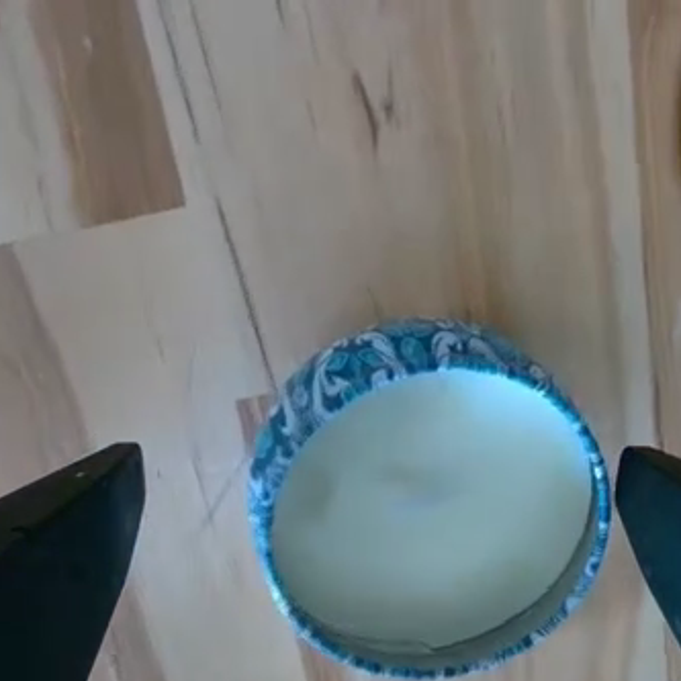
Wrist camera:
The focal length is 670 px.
- I'm curious how wide the low round cup seen at (405, 348) is. [mm]
= 56
- camera to the low round cup seen at (405, 348) distance pls
[mm]
= 104
